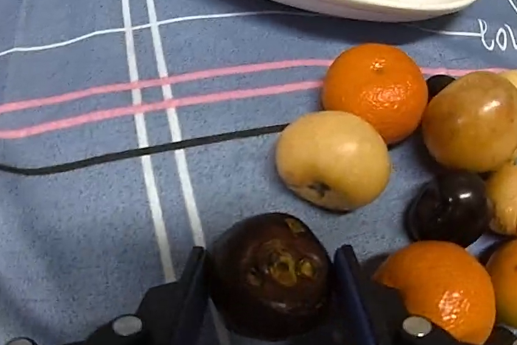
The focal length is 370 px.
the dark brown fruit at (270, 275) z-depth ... 105 mm
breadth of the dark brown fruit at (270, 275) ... 35 mm
